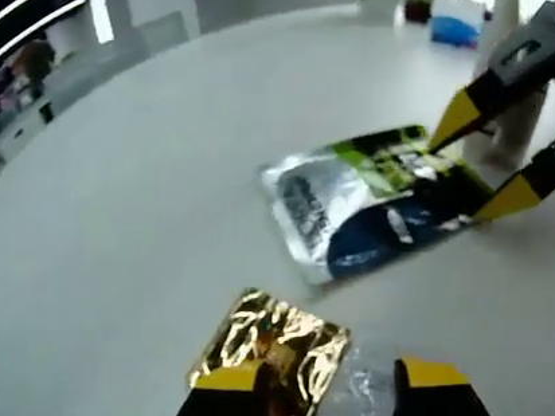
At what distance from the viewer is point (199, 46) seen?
74.8 centimetres

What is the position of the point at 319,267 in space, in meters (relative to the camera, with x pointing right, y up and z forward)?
(0.023, -0.033, 0.153)

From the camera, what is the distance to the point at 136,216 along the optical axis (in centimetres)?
21.6

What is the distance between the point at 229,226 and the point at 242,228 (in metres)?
0.01

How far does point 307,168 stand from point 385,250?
0.09 meters

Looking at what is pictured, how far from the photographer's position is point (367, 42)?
0.52 metres

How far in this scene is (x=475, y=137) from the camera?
185 millimetres

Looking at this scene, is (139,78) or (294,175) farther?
(139,78)

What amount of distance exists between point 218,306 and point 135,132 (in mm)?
303

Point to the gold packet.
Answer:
(272, 361)

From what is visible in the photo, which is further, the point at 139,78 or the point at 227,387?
the point at 139,78

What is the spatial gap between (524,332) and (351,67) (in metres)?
0.40

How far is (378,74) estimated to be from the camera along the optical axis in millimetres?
358

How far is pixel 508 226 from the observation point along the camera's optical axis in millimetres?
147

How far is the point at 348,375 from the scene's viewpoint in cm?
11.0

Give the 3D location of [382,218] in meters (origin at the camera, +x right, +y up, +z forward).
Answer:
(0.065, -0.006, 0.169)

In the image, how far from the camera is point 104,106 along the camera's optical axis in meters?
0.52
